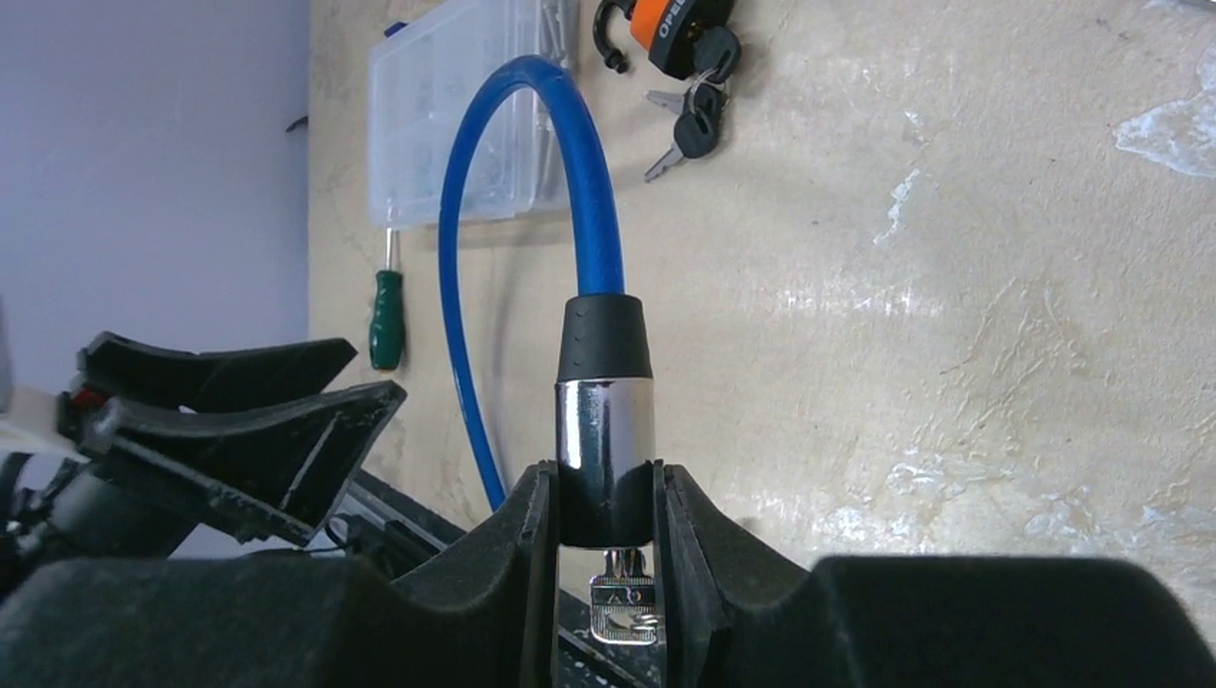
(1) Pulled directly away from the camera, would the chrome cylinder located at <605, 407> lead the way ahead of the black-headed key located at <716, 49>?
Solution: no
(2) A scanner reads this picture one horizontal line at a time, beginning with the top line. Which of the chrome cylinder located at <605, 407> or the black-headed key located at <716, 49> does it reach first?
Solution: the black-headed key
